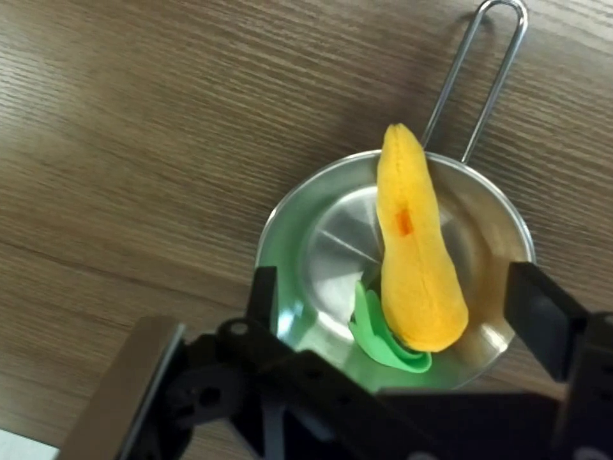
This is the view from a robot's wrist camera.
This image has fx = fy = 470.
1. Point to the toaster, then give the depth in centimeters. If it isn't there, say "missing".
missing
2. dist the point at (318, 375) to the point at (62, 66) (centimeters)? No need to be exact.
23
3. Do you see a handle anywhere? Reply YES or NO.
YES
4. depth from camera for the pan at (343, 253)
Measure in centimeters. No need to be exact. If it isn't there, say "missing".
25
5. Where in the image do you see the table, and how far from the camera (in centimeters)? If it isn't there, say "missing".
(98, 160), 26 cm
